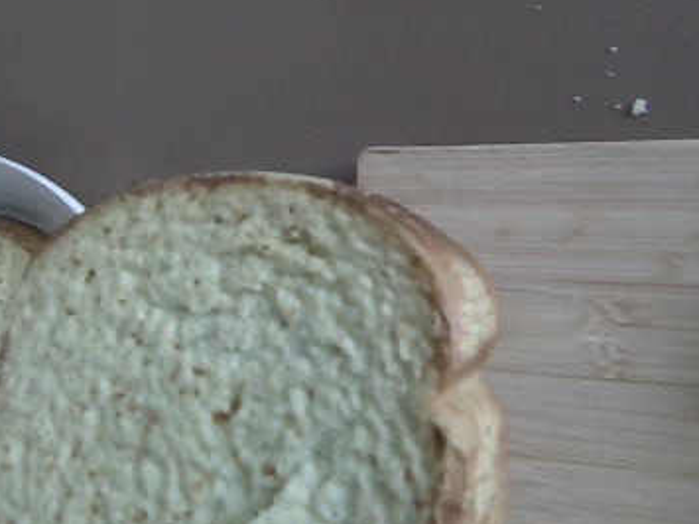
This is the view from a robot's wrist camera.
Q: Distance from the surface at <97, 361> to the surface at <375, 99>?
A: Around 16.4 centimeters, point to point.
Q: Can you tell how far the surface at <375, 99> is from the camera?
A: Approximately 29.4 centimeters.
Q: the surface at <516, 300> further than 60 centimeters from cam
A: nope
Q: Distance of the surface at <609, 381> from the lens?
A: Around 24.0 centimeters.
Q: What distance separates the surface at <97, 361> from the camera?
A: About 15.6 centimeters from the camera.
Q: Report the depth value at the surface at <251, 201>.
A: Estimated at 14.9 centimeters.
